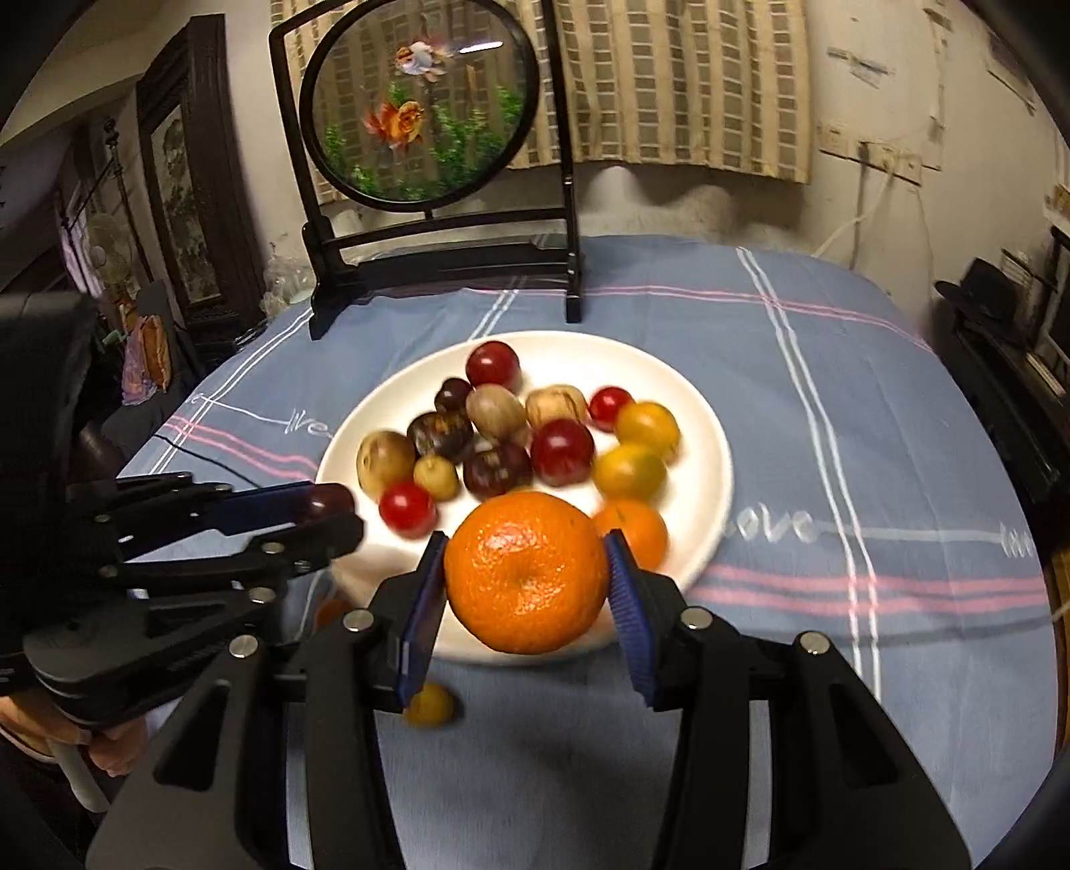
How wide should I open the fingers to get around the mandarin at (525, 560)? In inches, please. 1.7
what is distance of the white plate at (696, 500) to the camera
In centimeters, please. 21.4
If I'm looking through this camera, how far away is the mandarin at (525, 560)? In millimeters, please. 100
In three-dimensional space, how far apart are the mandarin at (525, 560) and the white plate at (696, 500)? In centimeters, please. 14.8
